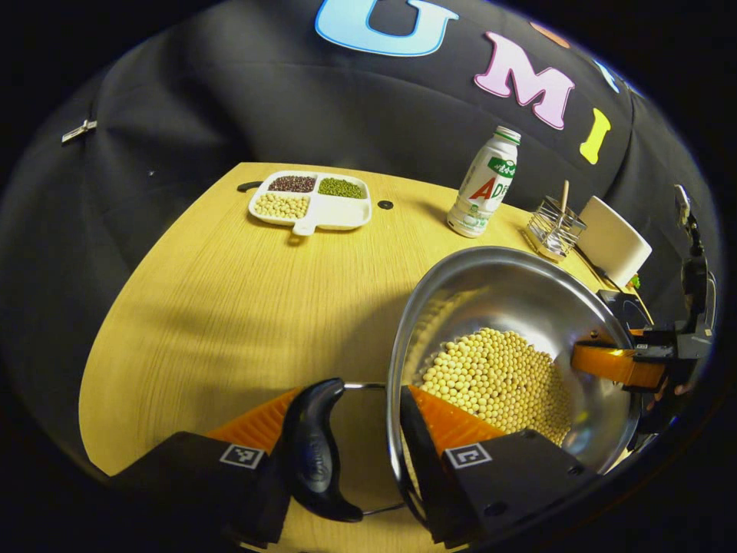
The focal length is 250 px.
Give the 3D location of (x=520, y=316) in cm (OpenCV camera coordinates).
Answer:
(15.9, 4.7, 21.9)

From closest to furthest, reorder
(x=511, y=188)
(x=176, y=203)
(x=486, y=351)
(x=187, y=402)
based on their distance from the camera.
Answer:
(x=187, y=402), (x=486, y=351), (x=176, y=203), (x=511, y=188)

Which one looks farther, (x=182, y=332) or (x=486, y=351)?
(x=486, y=351)

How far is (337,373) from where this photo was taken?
0.526 feet

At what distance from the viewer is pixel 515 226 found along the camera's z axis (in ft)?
1.464

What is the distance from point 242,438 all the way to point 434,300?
147 millimetres

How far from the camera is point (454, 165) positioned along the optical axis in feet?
1.846

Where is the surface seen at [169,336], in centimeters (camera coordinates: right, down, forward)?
(-15.5, 5.3, 14.1)

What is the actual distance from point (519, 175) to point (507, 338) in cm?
64.4

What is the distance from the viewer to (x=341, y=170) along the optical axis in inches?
17.87

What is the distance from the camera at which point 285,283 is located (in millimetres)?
212

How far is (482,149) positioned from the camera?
27.0cm

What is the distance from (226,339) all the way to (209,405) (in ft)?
0.197

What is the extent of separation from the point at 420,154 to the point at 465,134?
0.474 ft

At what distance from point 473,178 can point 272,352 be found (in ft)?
1.099

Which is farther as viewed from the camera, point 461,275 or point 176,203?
point 176,203

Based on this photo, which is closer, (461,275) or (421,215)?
(461,275)

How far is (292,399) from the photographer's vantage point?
103mm

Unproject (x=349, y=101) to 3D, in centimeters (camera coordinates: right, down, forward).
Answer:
(-3.2, -41.9, 39.3)

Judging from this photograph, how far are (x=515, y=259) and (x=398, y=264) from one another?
0.407ft

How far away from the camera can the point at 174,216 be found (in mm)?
458

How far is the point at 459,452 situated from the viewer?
58mm

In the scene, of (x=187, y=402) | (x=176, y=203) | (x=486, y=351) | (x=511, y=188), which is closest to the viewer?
(x=187, y=402)
